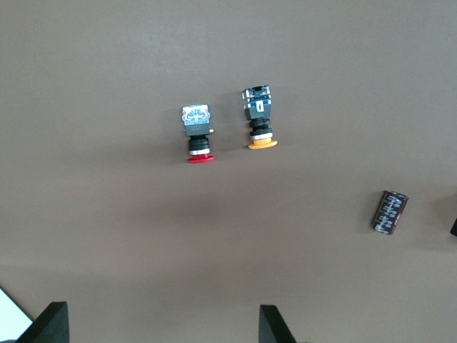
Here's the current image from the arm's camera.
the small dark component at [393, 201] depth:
47.5 centimeters
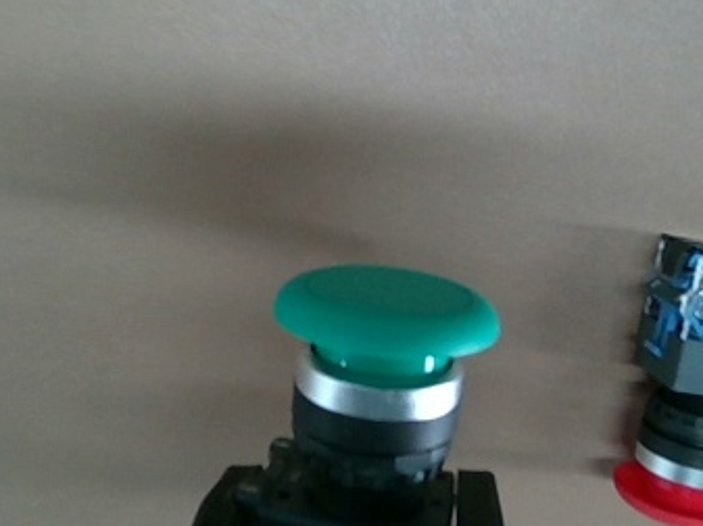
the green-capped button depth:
13.7 centimeters
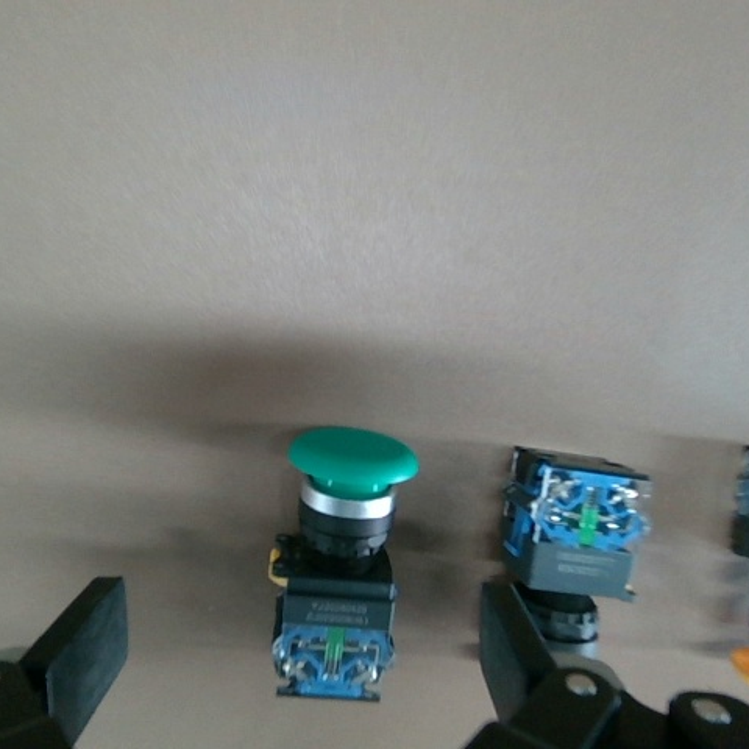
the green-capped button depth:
17.2 centimeters
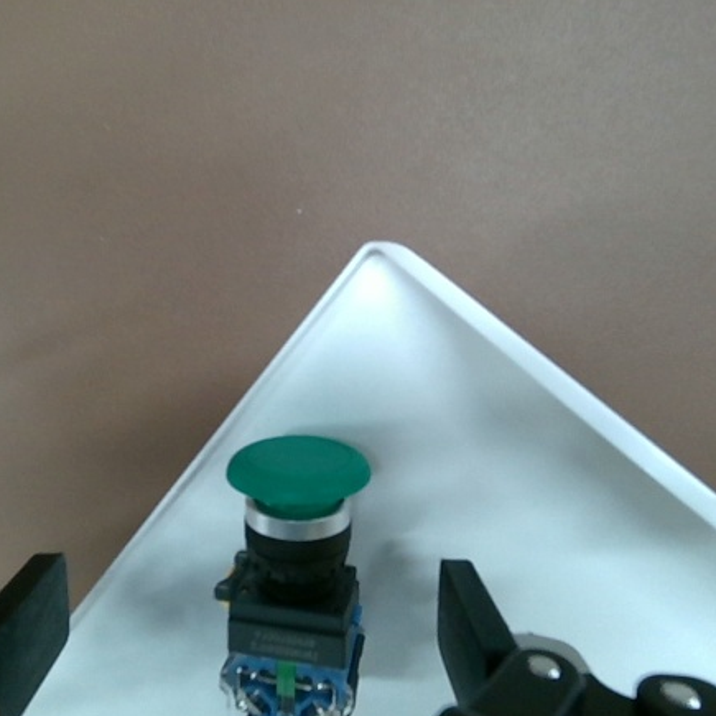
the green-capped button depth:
17.4 centimeters
